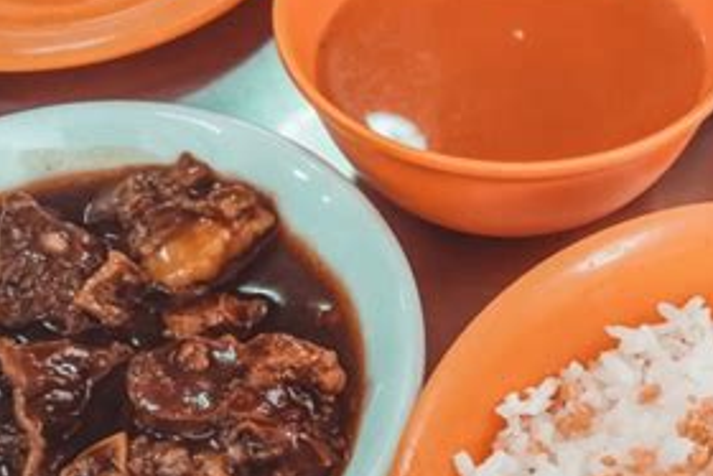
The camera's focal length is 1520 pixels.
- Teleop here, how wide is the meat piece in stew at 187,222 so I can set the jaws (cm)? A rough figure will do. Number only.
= 4
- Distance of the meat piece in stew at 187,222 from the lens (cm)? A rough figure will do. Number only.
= 42
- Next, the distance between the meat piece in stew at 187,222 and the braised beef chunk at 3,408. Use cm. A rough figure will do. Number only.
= 7
